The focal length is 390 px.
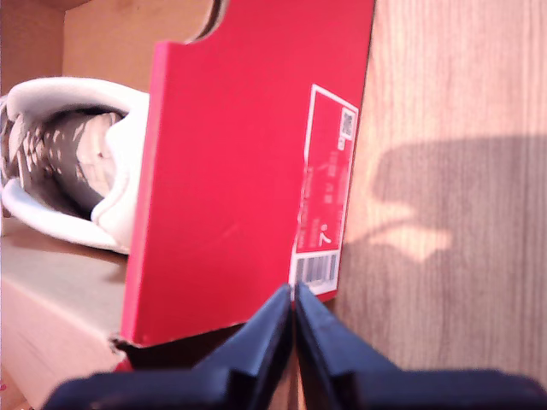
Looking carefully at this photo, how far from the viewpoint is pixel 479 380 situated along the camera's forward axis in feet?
0.18

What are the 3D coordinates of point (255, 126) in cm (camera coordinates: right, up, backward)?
(-0.9, 2.7, -12.2)

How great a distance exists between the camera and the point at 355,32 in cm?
16.9

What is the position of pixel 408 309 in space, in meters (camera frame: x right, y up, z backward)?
(0.055, -0.043, -0.172)

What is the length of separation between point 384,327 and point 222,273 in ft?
0.32

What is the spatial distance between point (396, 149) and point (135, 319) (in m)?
0.13

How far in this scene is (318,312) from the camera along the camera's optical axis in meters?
0.10

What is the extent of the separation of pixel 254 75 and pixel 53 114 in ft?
0.52

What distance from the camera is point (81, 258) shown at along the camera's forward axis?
17.2cm

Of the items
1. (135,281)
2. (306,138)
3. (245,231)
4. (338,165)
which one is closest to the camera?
(135,281)

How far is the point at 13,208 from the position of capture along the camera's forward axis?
7.35 inches

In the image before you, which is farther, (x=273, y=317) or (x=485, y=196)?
(x=485, y=196)

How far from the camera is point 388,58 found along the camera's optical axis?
18.2 centimetres

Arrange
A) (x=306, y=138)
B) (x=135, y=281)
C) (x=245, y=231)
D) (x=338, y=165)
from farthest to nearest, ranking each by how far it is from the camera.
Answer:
(x=338, y=165) → (x=306, y=138) → (x=245, y=231) → (x=135, y=281)

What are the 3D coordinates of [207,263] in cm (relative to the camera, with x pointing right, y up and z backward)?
(-2.2, -1.4, -11.0)

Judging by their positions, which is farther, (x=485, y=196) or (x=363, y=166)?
(x=363, y=166)

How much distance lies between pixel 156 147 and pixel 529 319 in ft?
0.47

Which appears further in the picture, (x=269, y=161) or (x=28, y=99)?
(x=28, y=99)

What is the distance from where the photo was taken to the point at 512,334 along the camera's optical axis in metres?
0.15

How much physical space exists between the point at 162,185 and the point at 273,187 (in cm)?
4.6

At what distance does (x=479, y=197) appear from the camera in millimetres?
156

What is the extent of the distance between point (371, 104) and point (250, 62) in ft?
0.29

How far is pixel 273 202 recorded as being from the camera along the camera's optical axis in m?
0.13
